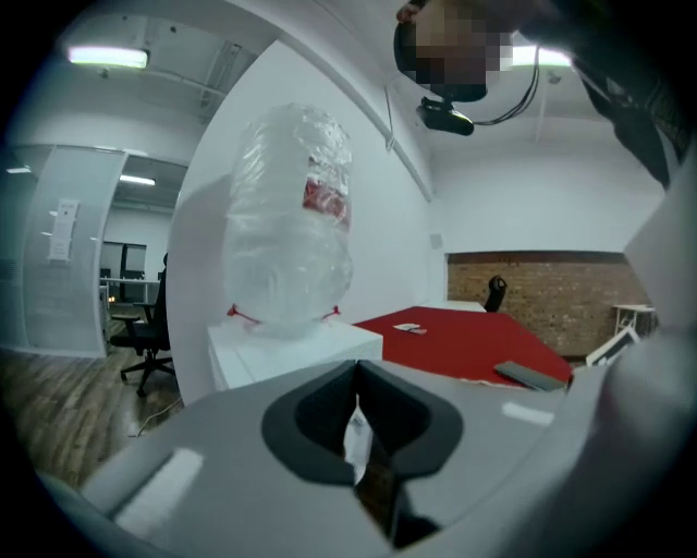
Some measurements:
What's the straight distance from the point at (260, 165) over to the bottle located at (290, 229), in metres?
0.126

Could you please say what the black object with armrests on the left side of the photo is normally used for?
It is normally used for sitting on, such as when working at a desk.

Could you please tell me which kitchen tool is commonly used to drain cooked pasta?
A colander

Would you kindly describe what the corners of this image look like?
The corners are dark, as the view is a rounded, fisheye-style one.

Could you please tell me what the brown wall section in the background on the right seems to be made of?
It seems to be made of bricks.

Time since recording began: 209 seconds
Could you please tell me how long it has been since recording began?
It has been 209 seconds since recording began.

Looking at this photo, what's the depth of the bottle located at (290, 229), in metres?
0.221

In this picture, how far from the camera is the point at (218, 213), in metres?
0.331

